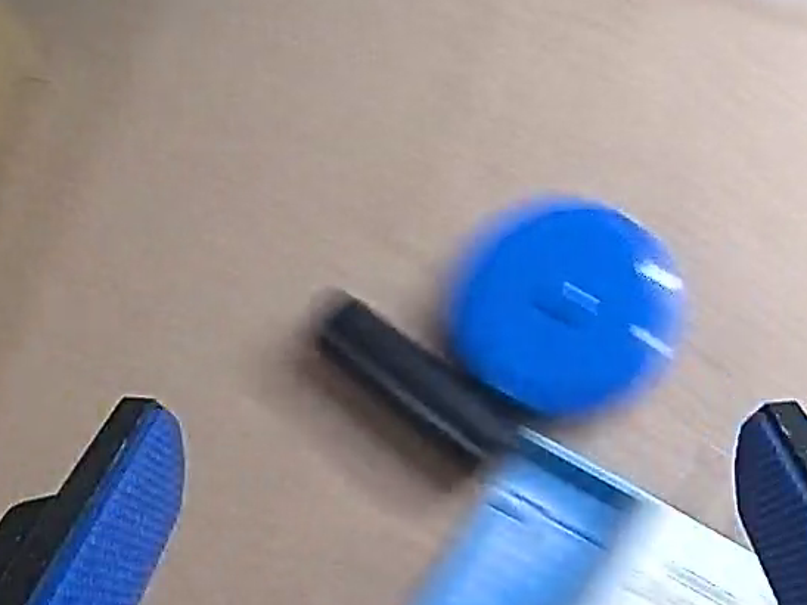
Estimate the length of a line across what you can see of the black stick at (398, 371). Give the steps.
True span ≈ 5.2 cm
Edge pixels: (319, 316), (510, 448)
Span in the image = sqrt((510 - 319)^2 + (448 - 316)^2) = 232 px
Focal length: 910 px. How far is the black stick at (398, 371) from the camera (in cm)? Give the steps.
Depth = focal length * true span / span in the image = 910 * 5.2 / 232 = 20.4 cm
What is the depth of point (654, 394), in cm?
19.8
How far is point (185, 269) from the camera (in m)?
0.232
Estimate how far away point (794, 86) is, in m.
0.229
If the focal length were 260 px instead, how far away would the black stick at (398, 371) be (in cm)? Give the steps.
Depth = focal length * true span / span in the image = 260 * 5.2 / 232 = 5.8 cm
